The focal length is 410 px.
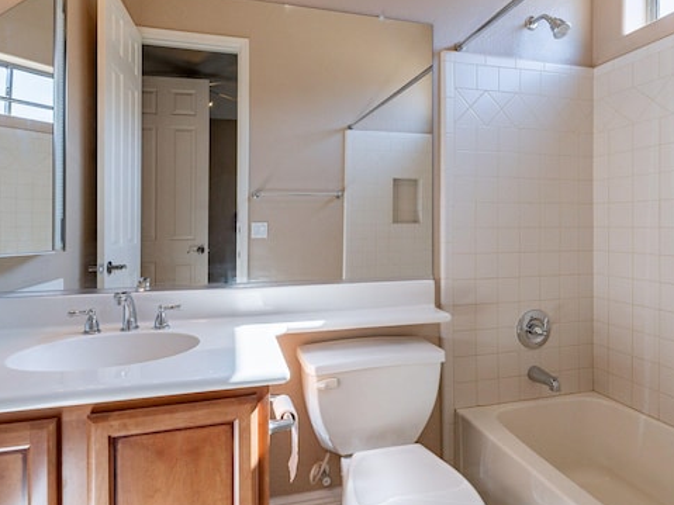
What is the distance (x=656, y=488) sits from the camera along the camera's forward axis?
1.64 metres

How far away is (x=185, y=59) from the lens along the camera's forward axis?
1.55m

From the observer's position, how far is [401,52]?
1758mm

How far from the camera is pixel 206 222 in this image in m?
1.58

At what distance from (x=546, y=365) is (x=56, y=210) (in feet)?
6.90

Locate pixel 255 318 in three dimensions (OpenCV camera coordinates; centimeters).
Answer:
(-30, 24, 155)

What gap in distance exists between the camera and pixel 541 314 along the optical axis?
6.29ft

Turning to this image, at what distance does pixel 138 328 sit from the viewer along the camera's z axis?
1.38m

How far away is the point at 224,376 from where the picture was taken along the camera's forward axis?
94cm

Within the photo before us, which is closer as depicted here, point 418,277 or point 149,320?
point 149,320

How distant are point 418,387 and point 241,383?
80 centimetres

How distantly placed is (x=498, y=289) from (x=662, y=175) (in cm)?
80

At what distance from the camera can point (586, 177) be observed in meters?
1.99

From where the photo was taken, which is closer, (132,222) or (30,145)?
(30,145)

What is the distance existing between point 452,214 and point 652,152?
34.4 inches

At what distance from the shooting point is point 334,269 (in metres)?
1.72

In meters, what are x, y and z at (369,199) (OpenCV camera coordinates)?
(0.14, -0.23, 1.78)

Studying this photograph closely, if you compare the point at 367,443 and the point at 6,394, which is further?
the point at 367,443

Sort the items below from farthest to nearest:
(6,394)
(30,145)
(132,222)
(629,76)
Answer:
1. (629,76)
2. (132,222)
3. (30,145)
4. (6,394)

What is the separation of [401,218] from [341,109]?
0.53 m

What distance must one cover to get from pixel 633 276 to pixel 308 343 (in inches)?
57.1

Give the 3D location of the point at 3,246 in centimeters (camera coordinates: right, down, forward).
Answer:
(-99, -2, 122)

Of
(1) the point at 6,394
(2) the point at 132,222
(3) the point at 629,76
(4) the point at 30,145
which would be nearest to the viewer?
(1) the point at 6,394
